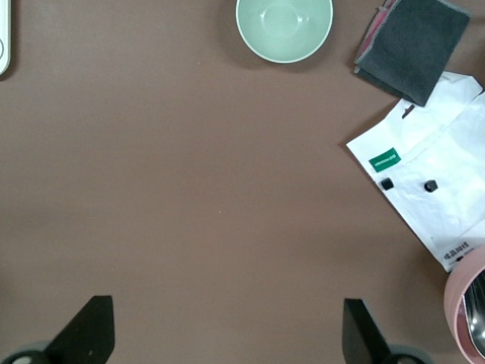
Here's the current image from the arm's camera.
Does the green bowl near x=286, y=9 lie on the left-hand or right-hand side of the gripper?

right

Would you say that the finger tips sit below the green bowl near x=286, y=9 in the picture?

yes

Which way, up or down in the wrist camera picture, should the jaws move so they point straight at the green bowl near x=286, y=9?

up

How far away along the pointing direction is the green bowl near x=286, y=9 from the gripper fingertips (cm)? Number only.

38.4

